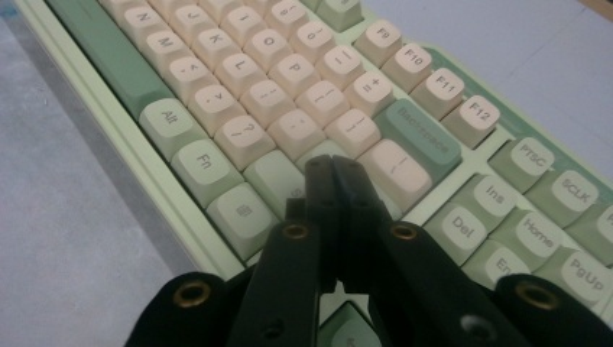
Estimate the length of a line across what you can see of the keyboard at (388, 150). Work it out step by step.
Real size ≈ 21.2 cm
Opposite edges: (96, 115), (599, 176)
Size in the image = √((599 − 96)² + (176 − 115)²) = 507 px
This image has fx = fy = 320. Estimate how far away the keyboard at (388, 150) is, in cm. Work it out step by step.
Depth = focal length × real size ÷ size in the image = 320 × 21.2 ÷ 507 = 13.4 cm
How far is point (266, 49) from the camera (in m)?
0.14
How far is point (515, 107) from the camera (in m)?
0.15
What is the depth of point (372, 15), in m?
0.17
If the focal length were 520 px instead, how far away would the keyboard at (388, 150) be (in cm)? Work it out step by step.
Depth = focal length × real size ÷ size in the image = 520 × 21.2 ÷ 507 = 21.7 cm
